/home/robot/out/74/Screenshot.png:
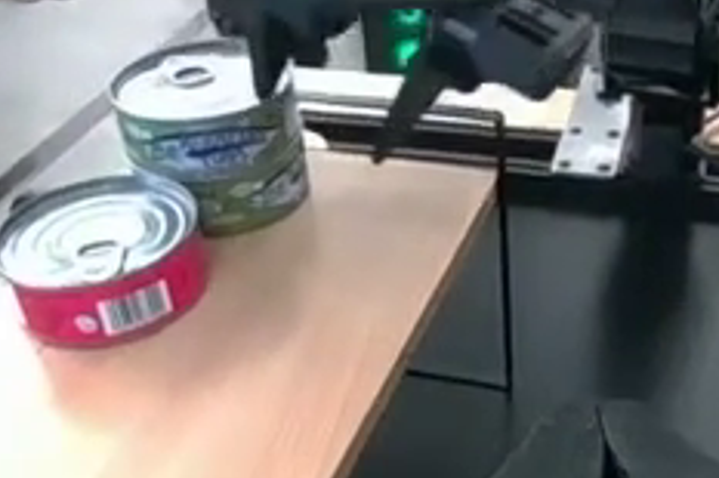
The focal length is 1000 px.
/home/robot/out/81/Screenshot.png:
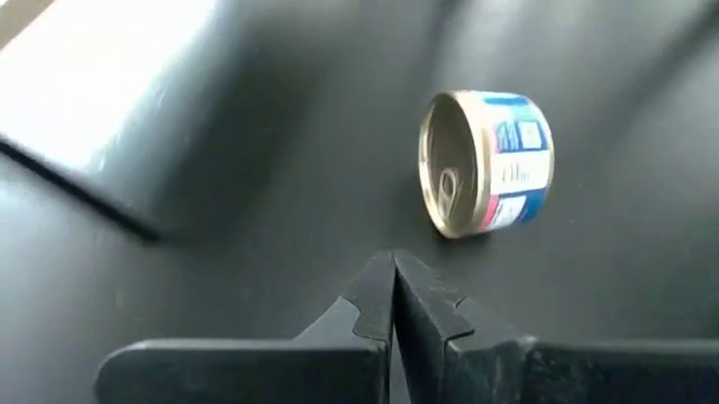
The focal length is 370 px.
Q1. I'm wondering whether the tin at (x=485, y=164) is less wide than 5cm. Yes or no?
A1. No.

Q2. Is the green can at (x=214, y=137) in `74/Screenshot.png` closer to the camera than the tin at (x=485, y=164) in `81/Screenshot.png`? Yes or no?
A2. No.

